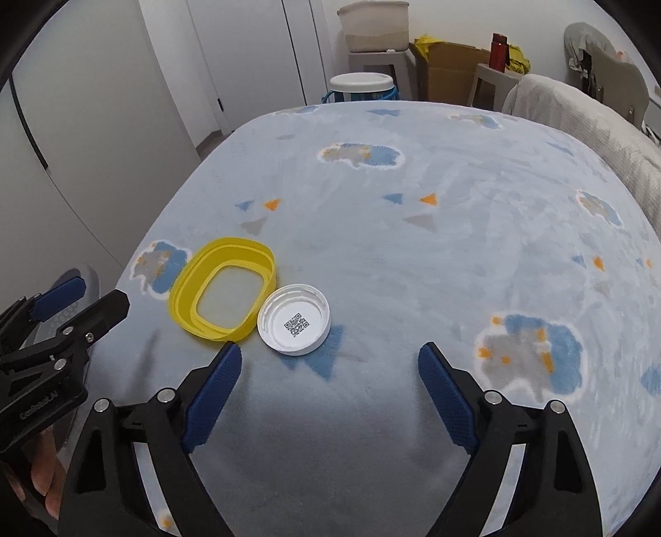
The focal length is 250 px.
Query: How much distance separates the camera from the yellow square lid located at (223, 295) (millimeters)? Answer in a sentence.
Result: From the lens, the yellow square lid located at (223, 295) is about 163 mm away.
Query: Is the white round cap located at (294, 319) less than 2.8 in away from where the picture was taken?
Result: No.
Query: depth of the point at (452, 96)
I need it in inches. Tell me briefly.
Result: The point at (452, 96) is at a depth of 37.0 in.
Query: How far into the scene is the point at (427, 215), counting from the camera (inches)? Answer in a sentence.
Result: From where the picture was taken, the point at (427, 215) is about 7.0 in away.
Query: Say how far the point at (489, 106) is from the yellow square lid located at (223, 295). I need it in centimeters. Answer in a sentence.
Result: The distance of the point at (489, 106) from the yellow square lid located at (223, 295) is about 124.4 cm.
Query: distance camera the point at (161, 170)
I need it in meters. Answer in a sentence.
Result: The point at (161, 170) lies at roughly 0.642 m from the camera.
